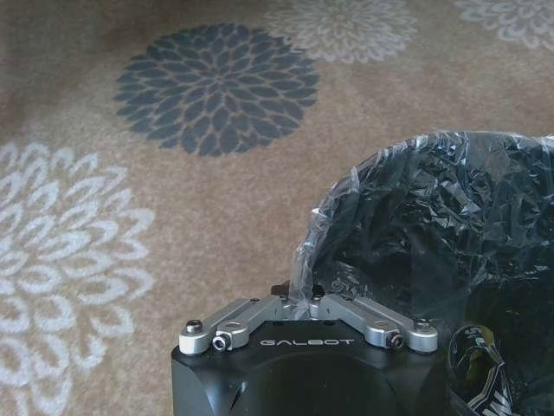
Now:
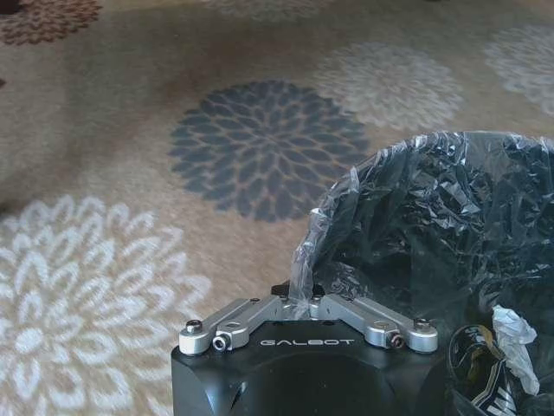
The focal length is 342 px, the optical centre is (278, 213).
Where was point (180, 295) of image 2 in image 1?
[123, 227]
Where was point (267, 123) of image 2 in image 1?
[216, 64]
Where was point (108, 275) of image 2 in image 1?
[52, 213]
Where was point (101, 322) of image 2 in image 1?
[46, 256]
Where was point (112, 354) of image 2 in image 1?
[57, 284]
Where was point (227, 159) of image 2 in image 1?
[173, 100]
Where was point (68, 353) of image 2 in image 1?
[13, 284]
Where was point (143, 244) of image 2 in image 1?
[87, 184]
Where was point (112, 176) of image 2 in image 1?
[56, 123]
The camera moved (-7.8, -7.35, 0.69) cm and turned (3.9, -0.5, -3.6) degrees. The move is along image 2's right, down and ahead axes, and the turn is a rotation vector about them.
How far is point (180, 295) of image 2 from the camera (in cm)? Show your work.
Same point in image 1: (123, 227)
Lens distortion: small
Without the rotation = (123, 227) rotated by (-3.9, 0.5, 3.6) degrees = (125, 241)
Parallax in x = 125 − 180 = -55 px
Pixels from centre = 125 − 278 = -153 px
Depth = (focal length × move right − pixels from centre × move ahead) / parallax = (342 × (-7.8) − (-153) × 0.69) / (-55) = (-2667.6 − (-105.57)) / (-55) = -2562.03 / (-55) = 46.6 cm
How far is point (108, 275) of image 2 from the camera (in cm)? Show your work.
Same point in image 1: (52, 213)
Lens distortion: small
Without the rotation = (52, 213) rotated by (-3.9, 0.5, 3.6) degrees = (56, 222)
Parallax in y = 222 − 275 = -53 px
Pixels from centre = 222 − 213 = 9 px
Depth = (focal length × move down − pixels from centre × move ahead) / parallax = (342 × (-7.35) − 9 × 0.69) / (-53) = (-2513.7 − 6.21) / (-53) = -2519.91 / (-53) = 47.5 cm
